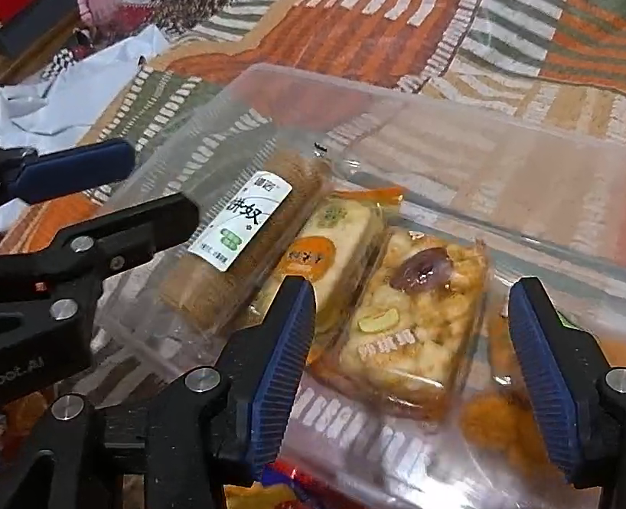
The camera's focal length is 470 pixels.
Question: Pick the nearer of the spot at <330, 494> and the spot at <208, 130>.
Answer: the spot at <330, 494>

Question: Can you tell how far the spot at <401, 472> is from the camera?
Answer: 174 mm

Question: Please tell me the depth of the spot at <503, 232> as seen from the camera.
Answer: 239 mm

Question: Compute the depth of the spot at <163, 34> in camera coordinates.
Answer: 709 mm

